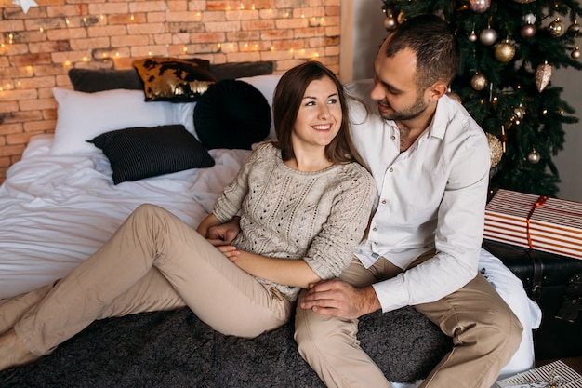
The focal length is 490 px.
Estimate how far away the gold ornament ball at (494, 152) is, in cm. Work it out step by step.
Edge pixels: (488, 132), (493, 168)
Actual size ≈ 15.9 cm
Size in pixels = √((493 - 488)² + (168 - 132)²) = 36 px
Depth = focal length × actual size / size in pixels = 490 × 15.9 / 36 = 216.4 cm
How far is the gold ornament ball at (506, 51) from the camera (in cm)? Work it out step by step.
Edge pixels: (494, 52), (515, 52)
Actual size ≈ 9.1 cm
Size in pixels = 515 - 494 = 21 px
Depth = focal length × actual size / size in pixels = 490 × 9.1 / 21 = 212.3 cm
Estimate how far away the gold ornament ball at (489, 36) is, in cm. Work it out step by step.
Edge pixels: (478, 36), (497, 36)
Actual size ≈ 8.0 cm
Size in pixels = 497 - 478 = 19 px
Depth = focal length × actual size / size in pixels = 490 × 8.0 / 19 = 206.3 cm
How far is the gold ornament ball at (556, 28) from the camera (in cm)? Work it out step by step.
Edge pixels: (551, 22), (562, 35)
Actual size ≈ 7.4 cm
Size in pixels = √((562 - 551)² + (35 - 22)²) = 17 px
Depth = focal length × actual size / size in pixels = 490 × 7.4 / 17 = 213.3 cm
